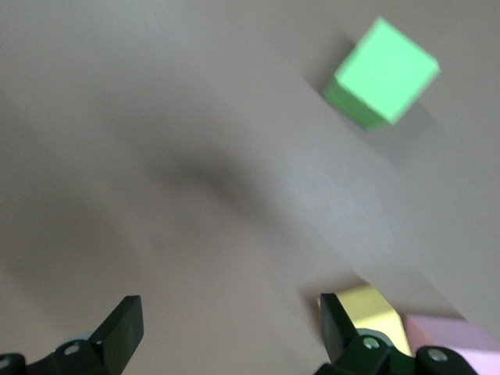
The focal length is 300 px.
Which word wrongly describes where the yellow block located at (x=369, y=310) is relative to the purple block located at (x=458, y=335), right or left? Answer: right
Printed on a clear overhead transparency and flipped over, which side of the yellow block located at (x=369, y=310) would the purple block located at (x=458, y=335) show up on, right or left? Answer: left
If I flick the green block located at (x=387, y=70) sideways toward whichever left-or-right border of the image is closest, does it go left or right? Answer: right
